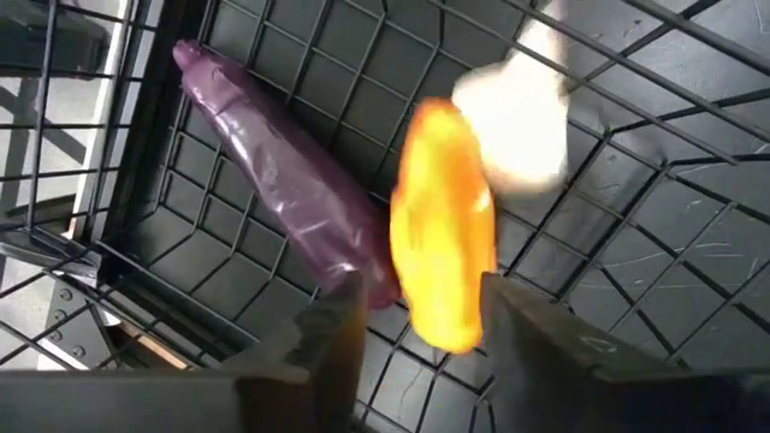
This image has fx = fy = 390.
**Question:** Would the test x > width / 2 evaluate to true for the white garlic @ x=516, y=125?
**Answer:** Yes

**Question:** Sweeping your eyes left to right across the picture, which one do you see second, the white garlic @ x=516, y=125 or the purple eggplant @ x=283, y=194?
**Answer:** The white garlic

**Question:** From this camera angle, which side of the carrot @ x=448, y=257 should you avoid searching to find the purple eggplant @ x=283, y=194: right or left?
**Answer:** Right

